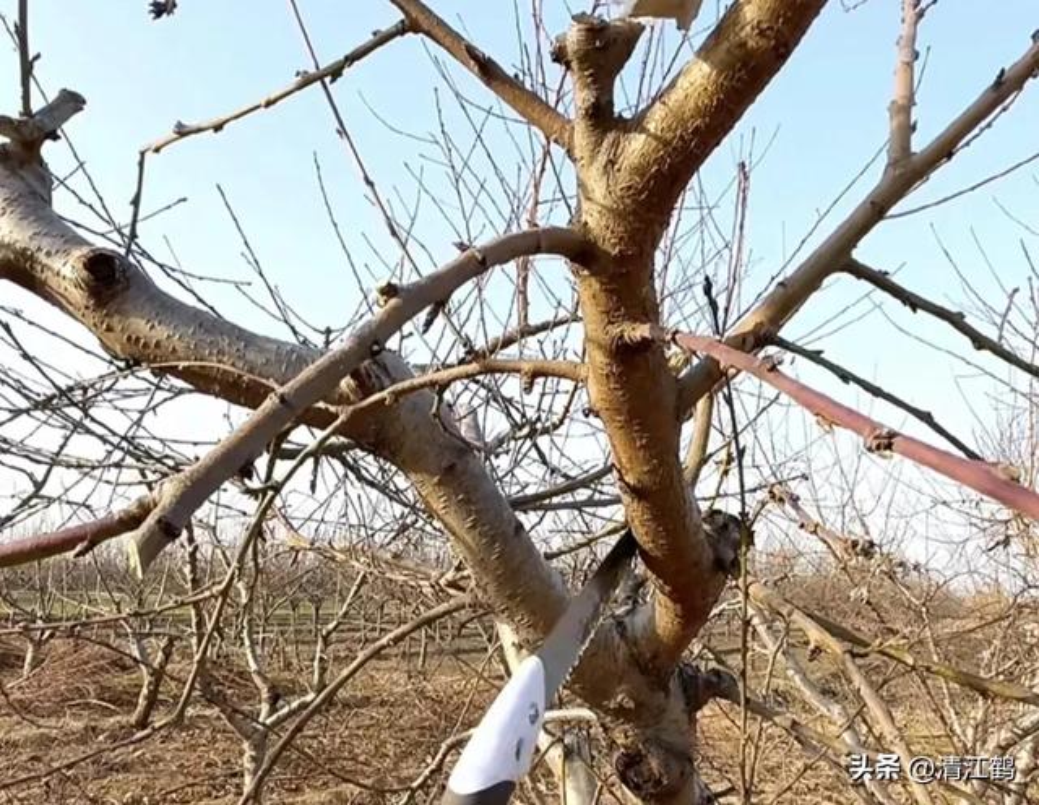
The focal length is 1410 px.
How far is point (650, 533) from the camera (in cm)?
115.1
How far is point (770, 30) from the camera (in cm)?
89.4
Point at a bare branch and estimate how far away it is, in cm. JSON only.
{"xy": [284, 91], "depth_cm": 120.3}
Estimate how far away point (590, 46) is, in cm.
95.3
